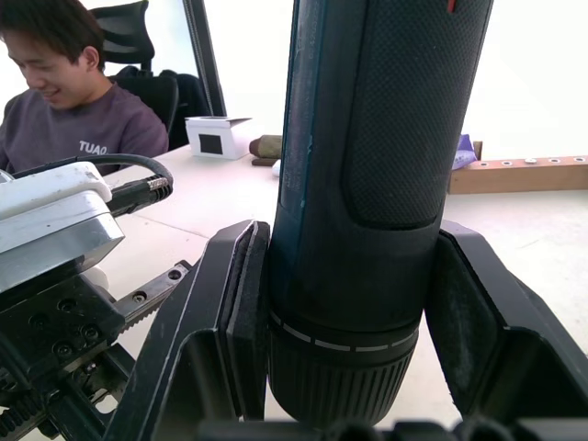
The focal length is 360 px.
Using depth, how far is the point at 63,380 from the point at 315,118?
12.0 cm

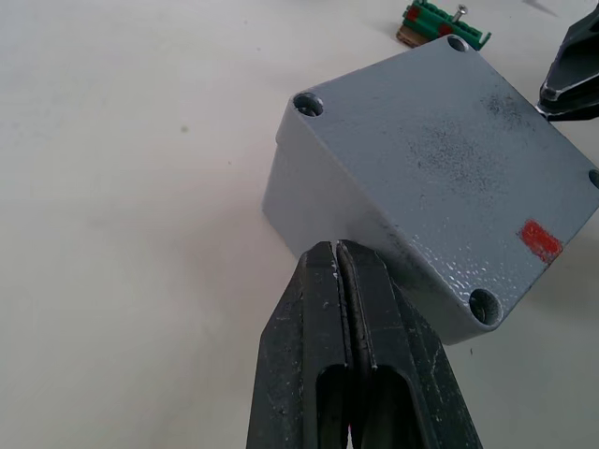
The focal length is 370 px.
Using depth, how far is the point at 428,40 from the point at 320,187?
16.0 cm

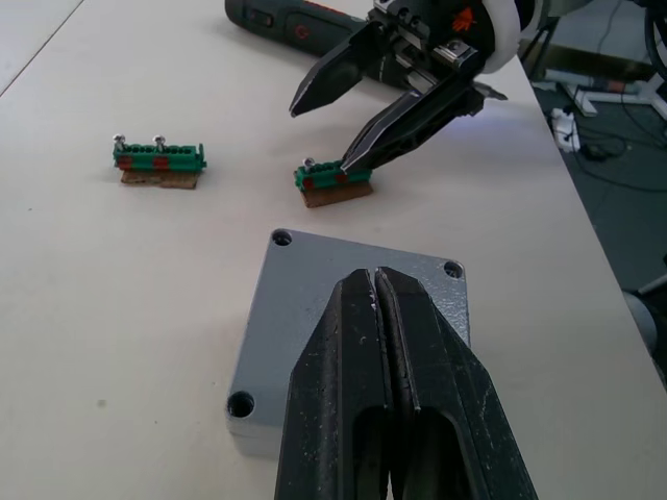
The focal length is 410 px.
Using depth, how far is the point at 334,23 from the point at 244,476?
30.2 cm

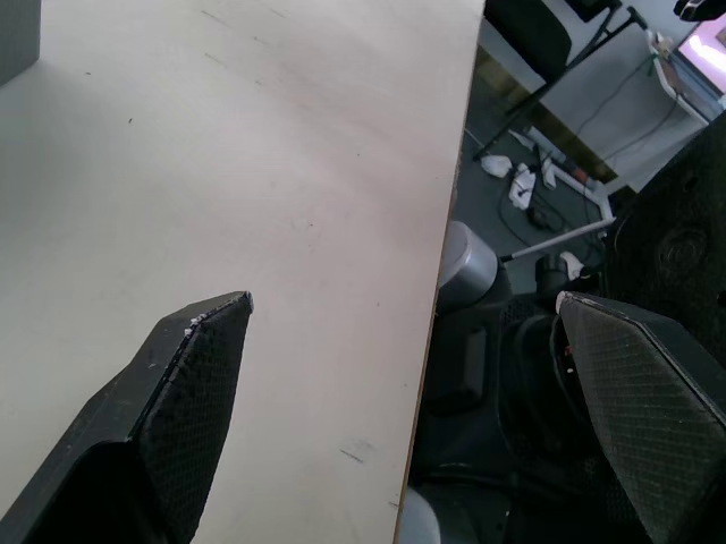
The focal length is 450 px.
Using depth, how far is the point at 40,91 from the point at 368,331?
12.8 cm

